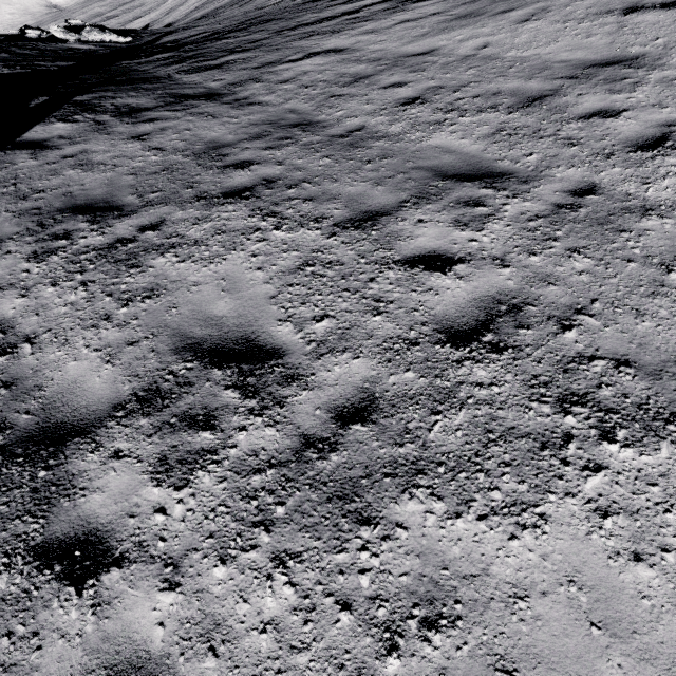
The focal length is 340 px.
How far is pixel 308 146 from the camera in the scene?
244 inches

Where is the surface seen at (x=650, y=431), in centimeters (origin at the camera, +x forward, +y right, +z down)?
(252, 232, 70)

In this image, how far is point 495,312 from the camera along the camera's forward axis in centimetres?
337

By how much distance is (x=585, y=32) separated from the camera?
687 centimetres

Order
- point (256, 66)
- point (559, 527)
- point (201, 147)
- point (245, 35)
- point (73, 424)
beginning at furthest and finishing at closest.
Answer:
1. point (245, 35)
2. point (256, 66)
3. point (201, 147)
4. point (73, 424)
5. point (559, 527)

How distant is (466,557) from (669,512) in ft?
4.48

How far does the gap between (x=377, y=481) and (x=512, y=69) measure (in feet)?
27.2

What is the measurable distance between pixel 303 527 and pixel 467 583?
1132mm

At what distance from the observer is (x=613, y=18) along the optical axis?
689cm

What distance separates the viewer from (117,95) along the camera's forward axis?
31.8ft

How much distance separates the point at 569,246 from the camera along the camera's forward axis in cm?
377

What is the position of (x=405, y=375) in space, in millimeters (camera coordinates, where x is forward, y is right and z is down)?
(3086, 612, 342)

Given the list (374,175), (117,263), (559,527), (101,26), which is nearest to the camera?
(559,527)

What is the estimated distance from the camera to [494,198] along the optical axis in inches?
175

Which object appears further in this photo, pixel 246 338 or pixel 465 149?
pixel 465 149

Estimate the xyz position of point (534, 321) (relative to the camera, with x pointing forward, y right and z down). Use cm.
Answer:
(324, 189, -16)

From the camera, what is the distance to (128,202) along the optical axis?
548cm

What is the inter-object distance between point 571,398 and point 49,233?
698cm

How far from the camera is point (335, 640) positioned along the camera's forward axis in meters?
2.08

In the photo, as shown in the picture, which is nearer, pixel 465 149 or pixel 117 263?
pixel 117 263

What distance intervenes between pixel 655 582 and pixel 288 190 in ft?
18.2

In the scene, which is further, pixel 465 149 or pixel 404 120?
pixel 404 120

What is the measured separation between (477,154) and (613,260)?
2.73 metres
